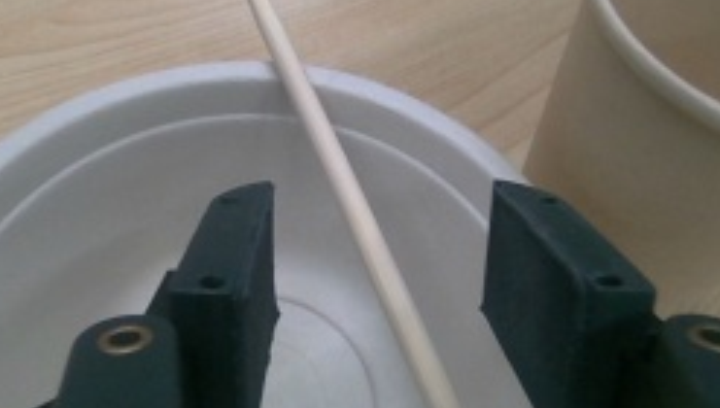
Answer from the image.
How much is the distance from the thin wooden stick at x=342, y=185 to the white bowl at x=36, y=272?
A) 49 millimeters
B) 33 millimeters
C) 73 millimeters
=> C)
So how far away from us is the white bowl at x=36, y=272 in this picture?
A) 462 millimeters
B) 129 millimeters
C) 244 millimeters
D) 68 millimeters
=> B)
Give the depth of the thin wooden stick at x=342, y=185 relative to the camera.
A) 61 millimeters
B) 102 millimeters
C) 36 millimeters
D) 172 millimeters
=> B)
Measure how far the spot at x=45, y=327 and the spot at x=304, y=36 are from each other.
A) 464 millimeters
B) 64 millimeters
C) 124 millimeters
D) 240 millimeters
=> C)
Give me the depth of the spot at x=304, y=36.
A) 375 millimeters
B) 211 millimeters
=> B)
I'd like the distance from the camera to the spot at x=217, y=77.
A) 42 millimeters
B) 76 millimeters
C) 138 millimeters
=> C)
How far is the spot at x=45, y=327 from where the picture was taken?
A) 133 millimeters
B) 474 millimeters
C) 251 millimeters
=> A)
